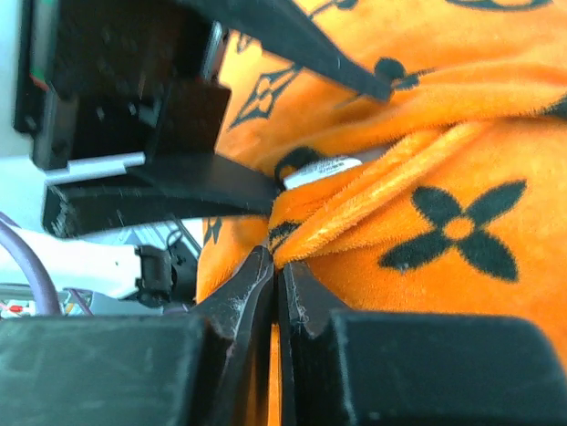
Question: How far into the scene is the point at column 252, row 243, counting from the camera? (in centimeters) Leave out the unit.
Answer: 15.8

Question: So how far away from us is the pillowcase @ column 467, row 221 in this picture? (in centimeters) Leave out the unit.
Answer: 11.3

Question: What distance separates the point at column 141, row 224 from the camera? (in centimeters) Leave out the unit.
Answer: 12.8

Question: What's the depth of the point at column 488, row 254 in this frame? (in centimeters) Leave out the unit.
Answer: 10.8

